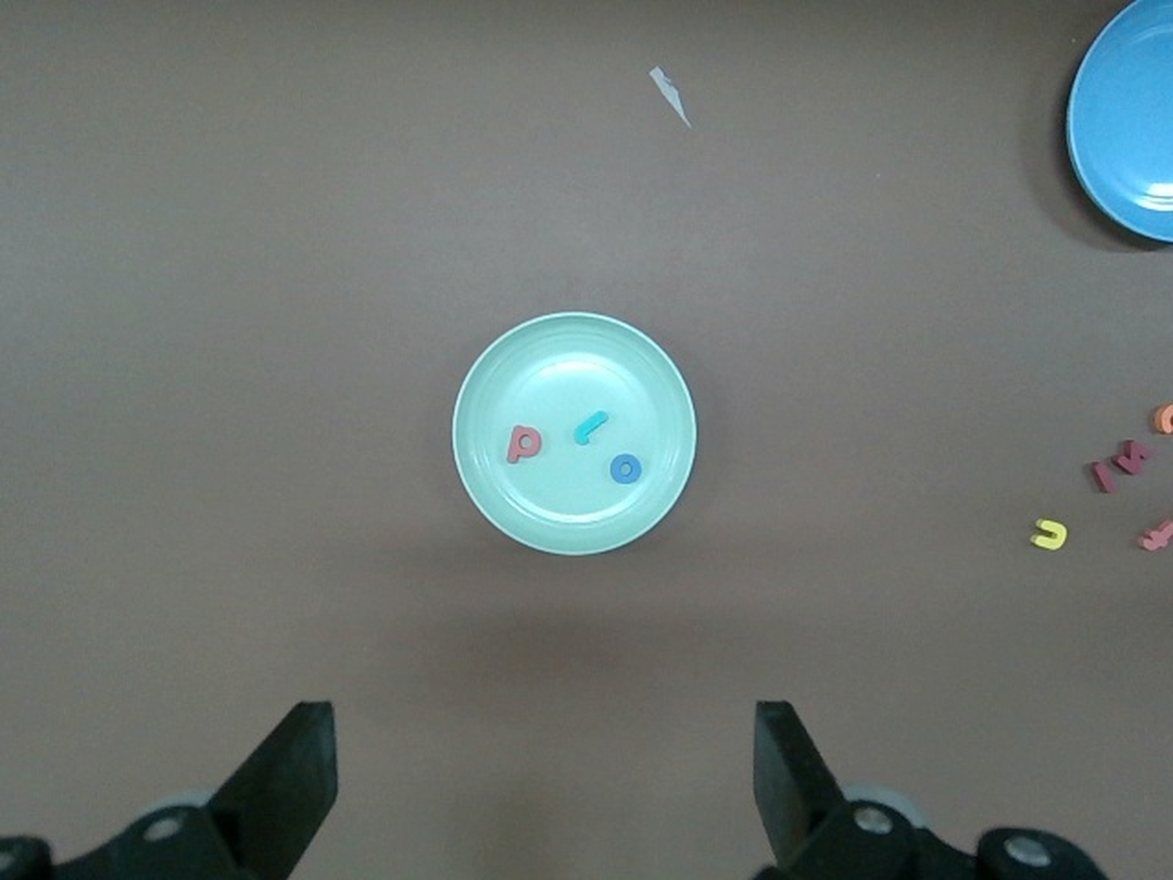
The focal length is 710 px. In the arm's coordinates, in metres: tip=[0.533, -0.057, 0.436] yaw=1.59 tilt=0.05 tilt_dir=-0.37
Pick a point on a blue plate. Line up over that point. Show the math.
Blue plate: at (572, 420)
Going straight down, the gripper lands at: (590, 453)
Error right in the image ≈ -0.013 m
Error up in the image ≈ 0.027 m
Image right, in the arm's axes = (cos(yaw), sin(yaw)) = (cos(1.59), sin(1.59)) = (-0.019, 1.000)
Image up, in the arm's axes = (-sin(yaw), cos(yaw)) = (-1.000, -0.019)
Move = error right × image right + error up × image up = -0.013 × (-0.019, 1.000) + 0.027 × (-1.000, -0.019) = (-0.027, -0.014) m
Target = tip + move = (0.533, -0.057) + (-0.027, -0.014) = (0.506, -0.071) m
Distance to move = √((-0.027)² + (-0.014)²) = 0.030 m
Lined up before the move (within 0.02 m)? 0.030 ≥ 0.02, so no
